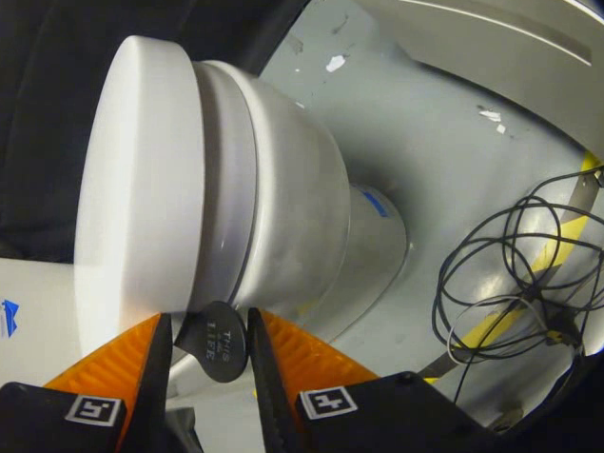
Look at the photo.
| estimated depth of the white lid at (141, 183) | 0.11 meters |
| viewer distance to point (138, 276) | 0.11 meters |
| the white tank at (7, 315) vs point (10, 32) nearer | The white tank at (7, 315) |
| point (337, 77) camera distance | 0.63 meters |
| farther from camera (point (218, 261) vs point (39, 35)) | Point (39, 35) |
| point (69, 334) z distance from camera | 0.38 meters |
| depth reading for point (208, 277) | 0.14 meters |
